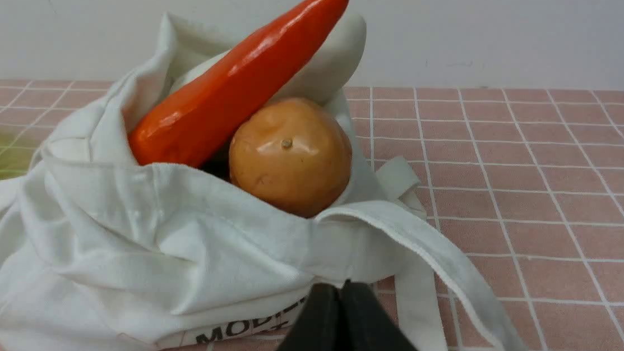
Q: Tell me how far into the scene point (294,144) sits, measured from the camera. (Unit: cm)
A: About 24.1 cm.
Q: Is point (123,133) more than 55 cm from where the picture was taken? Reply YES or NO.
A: NO.
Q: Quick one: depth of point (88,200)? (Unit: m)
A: About 0.228 m.
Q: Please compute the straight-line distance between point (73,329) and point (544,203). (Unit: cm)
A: About 35.6 cm.
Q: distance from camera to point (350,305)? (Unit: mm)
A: About 100 mm.
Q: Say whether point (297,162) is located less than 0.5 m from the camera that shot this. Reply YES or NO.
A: YES.
